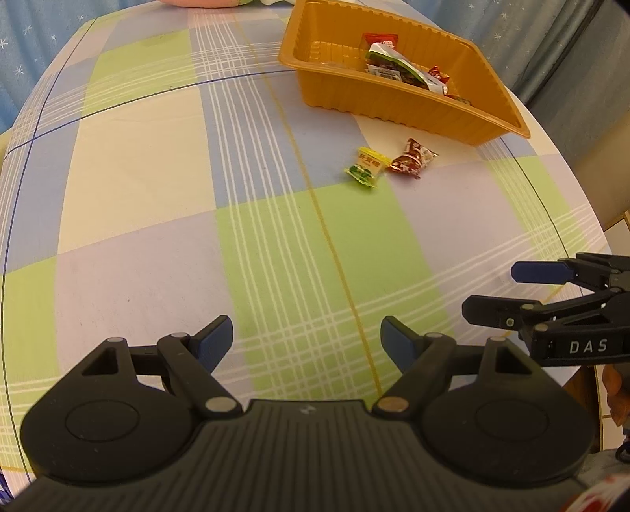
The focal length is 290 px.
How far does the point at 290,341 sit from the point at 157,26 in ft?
1.707

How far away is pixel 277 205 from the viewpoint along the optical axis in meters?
0.225

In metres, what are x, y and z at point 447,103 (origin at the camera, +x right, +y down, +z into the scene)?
(0.126, -0.132, 0.220)

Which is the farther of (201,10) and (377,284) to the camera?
(201,10)

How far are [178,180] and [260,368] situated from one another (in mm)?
161

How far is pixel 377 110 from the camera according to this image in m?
0.268

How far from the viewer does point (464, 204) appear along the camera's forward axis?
255 millimetres

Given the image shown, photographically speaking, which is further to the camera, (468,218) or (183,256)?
(468,218)

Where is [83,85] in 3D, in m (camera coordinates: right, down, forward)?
(-0.305, -0.224, 0.262)

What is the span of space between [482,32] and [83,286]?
1411 millimetres

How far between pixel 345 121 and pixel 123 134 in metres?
0.227

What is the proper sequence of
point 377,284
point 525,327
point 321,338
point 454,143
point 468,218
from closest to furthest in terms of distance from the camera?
point 525,327 → point 321,338 → point 377,284 → point 468,218 → point 454,143

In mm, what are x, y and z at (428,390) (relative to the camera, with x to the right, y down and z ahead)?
(31, 36, 65)

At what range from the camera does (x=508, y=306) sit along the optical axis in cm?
13.9

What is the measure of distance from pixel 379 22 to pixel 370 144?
0.715 ft

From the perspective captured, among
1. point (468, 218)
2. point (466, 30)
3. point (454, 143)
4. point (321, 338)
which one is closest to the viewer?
point (321, 338)

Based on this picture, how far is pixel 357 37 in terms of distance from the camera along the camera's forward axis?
329 millimetres

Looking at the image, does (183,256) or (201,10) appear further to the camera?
(201,10)

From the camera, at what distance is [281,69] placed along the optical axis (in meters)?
0.302

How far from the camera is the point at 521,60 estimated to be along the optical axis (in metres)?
0.812

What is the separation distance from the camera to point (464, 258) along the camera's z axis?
0.230 m

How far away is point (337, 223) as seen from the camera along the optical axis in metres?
0.226

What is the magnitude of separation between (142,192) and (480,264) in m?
0.299
